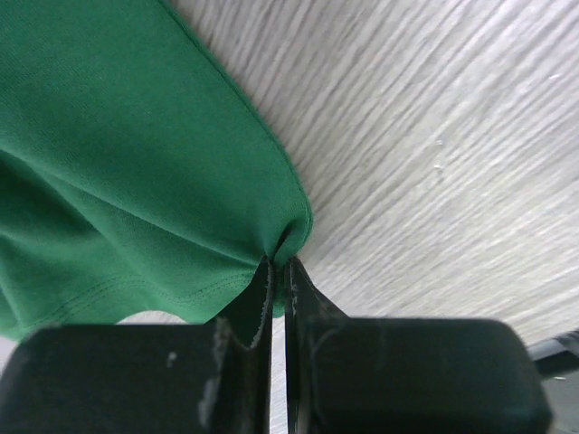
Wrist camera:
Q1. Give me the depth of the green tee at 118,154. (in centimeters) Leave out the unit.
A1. 11.5

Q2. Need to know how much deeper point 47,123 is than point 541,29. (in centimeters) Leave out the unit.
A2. 2.9

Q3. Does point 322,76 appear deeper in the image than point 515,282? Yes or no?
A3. no

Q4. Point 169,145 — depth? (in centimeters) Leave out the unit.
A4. 11.2

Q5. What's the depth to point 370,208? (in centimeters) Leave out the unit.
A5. 12.2

